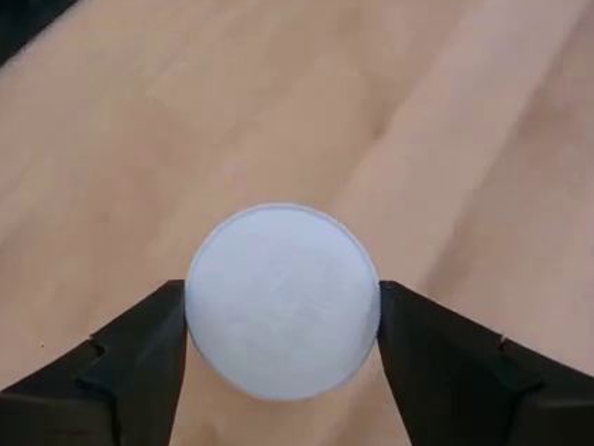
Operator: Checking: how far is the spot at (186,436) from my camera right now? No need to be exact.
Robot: Roughly 6 in.
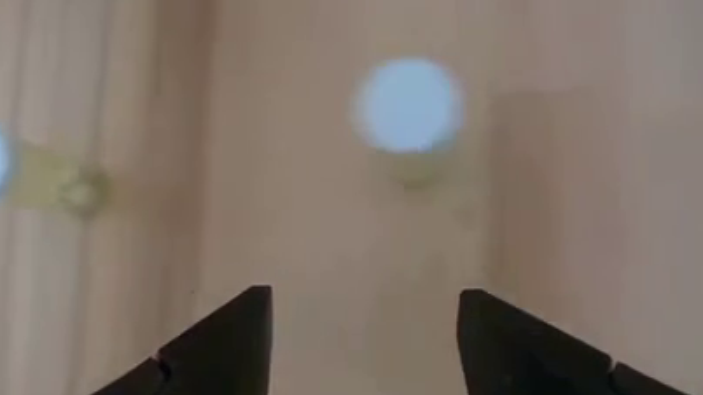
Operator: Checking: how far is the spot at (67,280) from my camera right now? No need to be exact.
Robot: Roughly 9 in.
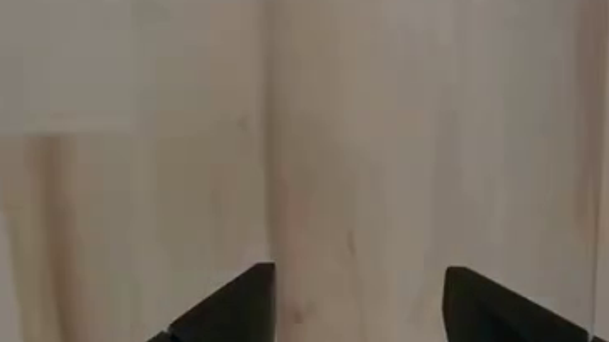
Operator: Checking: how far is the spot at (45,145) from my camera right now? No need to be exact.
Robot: Roughly 8 in.
